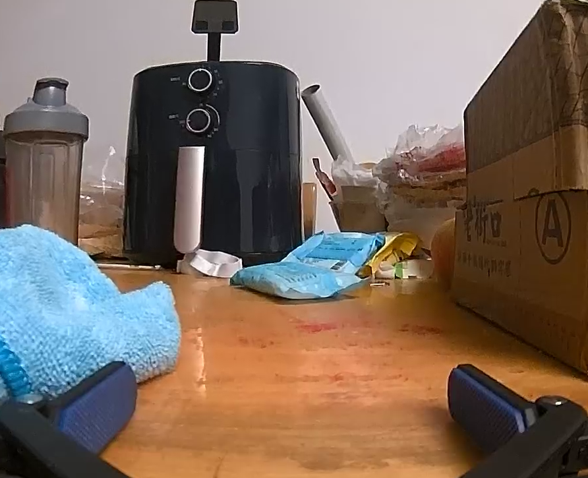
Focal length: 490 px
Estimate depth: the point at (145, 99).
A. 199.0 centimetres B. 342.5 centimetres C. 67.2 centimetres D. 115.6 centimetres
C. 67.2 centimetres

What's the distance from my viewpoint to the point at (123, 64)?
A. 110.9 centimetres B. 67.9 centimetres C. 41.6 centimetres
A. 110.9 centimetres

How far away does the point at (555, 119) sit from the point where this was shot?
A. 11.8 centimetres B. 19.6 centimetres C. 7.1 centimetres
B. 19.6 centimetres

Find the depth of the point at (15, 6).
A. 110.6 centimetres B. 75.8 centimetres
A. 110.6 centimetres

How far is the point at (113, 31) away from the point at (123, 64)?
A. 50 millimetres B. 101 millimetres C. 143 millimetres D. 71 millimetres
B. 101 millimetres

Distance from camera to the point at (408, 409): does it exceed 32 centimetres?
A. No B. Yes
A. No

